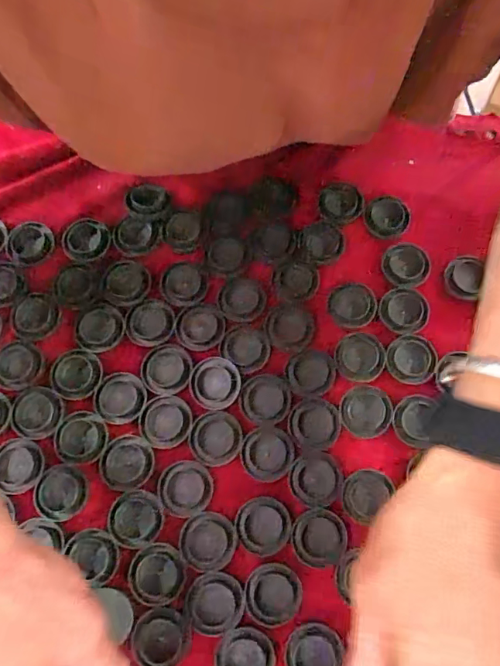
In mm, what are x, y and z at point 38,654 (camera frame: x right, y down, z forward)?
(-82, 125, 188)

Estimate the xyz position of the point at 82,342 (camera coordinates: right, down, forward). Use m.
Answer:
(-0.110, 0.006, 0.325)

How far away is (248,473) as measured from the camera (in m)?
0.294

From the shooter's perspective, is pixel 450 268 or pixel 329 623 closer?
pixel 329 623

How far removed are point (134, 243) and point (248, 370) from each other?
0.122 m

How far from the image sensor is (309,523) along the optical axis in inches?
11.14

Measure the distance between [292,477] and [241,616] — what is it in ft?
0.271

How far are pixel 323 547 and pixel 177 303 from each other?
18.2 cm

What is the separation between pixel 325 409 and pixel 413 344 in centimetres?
7.3

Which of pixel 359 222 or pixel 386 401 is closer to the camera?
pixel 386 401

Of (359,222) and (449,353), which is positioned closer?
(449,353)

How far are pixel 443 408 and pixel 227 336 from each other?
14.6 cm

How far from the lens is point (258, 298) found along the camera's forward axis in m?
0.327

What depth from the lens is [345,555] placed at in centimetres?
27.3

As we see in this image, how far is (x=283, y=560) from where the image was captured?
0.911 feet

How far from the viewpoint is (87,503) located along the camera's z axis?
295 millimetres

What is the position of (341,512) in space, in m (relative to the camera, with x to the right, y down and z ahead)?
(0.056, 0.109, 0.282)

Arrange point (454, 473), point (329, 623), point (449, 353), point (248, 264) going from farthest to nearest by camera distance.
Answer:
point (248, 264)
point (449, 353)
point (329, 623)
point (454, 473)

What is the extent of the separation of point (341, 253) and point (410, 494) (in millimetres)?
182

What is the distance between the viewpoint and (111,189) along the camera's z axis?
353 mm

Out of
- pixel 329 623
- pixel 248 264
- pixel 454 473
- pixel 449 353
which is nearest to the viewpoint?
pixel 454 473

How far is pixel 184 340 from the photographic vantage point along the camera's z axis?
32.1 centimetres

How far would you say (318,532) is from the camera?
280mm
